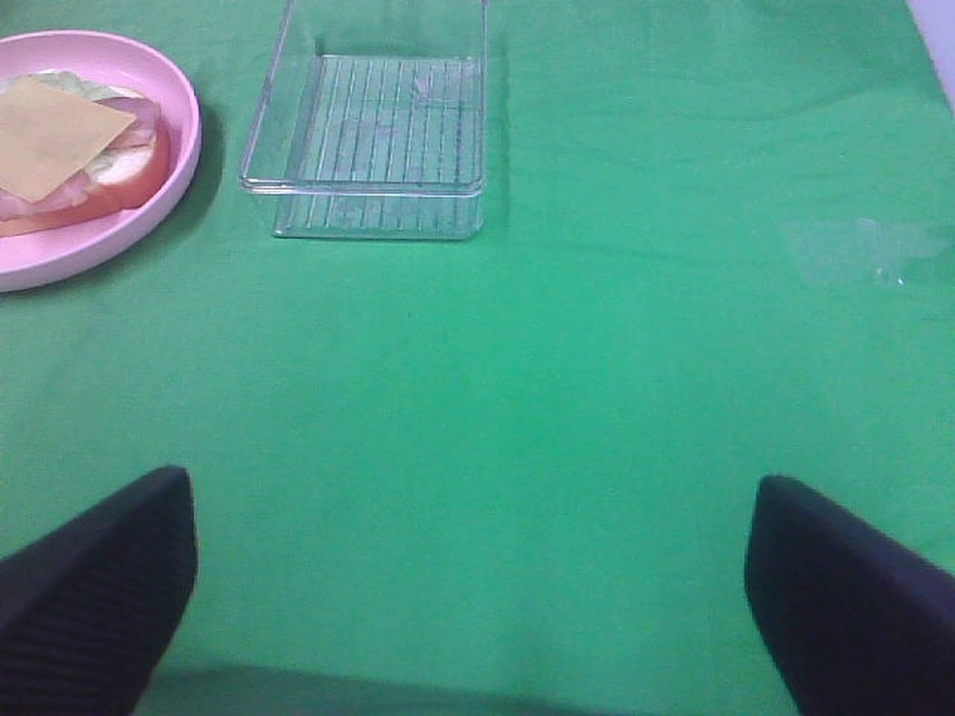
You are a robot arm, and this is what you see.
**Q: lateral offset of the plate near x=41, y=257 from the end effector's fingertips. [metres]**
0.234 metres to the left

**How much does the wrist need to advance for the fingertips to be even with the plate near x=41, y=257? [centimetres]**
Around 30.6 centimetres

